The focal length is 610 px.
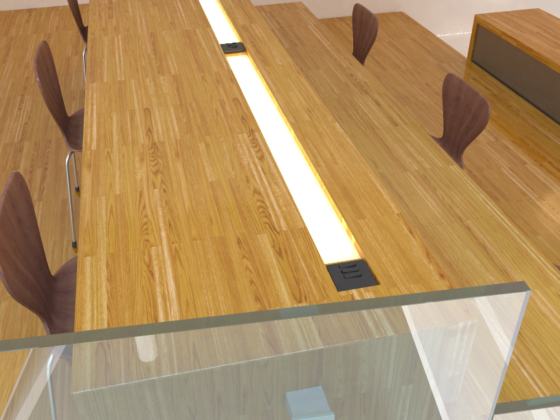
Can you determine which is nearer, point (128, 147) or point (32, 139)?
point (128, 147)

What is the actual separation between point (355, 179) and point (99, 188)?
66 centimetres

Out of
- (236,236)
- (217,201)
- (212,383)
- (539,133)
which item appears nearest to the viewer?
(212,383)

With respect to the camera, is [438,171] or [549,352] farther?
[438,171]

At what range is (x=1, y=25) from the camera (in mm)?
4564

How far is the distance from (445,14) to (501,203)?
3339 millimetres

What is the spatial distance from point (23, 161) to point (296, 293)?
2109 millimetres

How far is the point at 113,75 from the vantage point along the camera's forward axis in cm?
218

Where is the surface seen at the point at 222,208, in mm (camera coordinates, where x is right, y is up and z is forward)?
(-141, 3, 1481)

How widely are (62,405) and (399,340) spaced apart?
1.84ft

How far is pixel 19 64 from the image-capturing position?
391cm

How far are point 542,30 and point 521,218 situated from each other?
1.88 metres

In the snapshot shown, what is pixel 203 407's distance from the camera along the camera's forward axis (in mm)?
1033

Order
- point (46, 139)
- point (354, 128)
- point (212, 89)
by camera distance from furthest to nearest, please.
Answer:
point (46, 139), point (354, 128), point (212, 89)

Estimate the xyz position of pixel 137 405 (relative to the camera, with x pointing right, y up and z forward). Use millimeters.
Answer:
(-236, -324, 1002)

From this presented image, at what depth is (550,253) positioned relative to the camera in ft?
9.15

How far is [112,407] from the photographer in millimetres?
994

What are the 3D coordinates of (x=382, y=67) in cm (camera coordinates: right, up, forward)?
(77, 107, 461)

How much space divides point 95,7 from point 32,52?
4.83 ft

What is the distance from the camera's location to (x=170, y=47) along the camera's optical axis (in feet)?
7.91

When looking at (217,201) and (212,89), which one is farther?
(212,89)

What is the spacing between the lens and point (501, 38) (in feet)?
14.1

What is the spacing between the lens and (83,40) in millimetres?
3089
